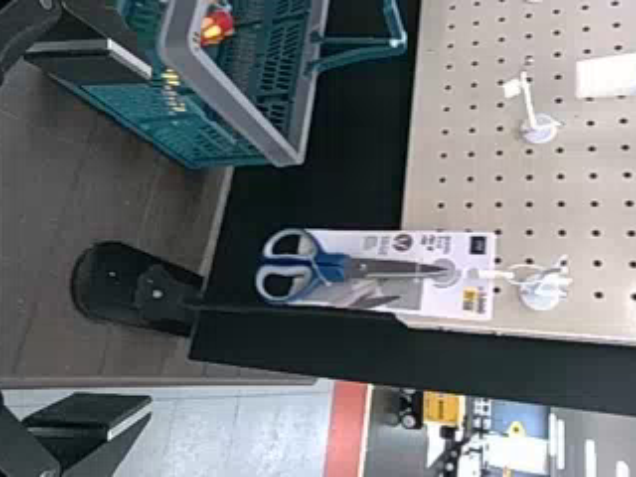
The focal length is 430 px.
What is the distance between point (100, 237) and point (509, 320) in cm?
40.4

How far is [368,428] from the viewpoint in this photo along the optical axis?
4044mm

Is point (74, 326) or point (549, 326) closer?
point (549, 326)

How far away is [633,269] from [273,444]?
245.1cm

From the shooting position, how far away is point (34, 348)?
392 millimetres

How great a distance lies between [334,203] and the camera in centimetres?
53.0

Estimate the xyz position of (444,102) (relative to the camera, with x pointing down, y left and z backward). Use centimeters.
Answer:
(-15.5, -14.4, -47.8)

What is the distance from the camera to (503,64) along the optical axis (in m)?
0.463

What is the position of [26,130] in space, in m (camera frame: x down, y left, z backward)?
(-0.091, 0.241, -0.381)

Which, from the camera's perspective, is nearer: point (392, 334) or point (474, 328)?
point (474, 328)

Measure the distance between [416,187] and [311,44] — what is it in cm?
22.6

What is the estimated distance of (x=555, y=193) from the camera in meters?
0.400

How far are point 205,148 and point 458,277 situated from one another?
0.337m

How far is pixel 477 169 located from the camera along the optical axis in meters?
0.439

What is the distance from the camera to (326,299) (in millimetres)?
373

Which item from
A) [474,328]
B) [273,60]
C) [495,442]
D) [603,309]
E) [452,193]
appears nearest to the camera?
[603,309]

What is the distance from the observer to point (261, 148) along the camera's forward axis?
1.487 feet

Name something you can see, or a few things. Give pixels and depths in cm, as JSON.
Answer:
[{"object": "pegboard", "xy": [607, 179], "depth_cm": 38.5}]
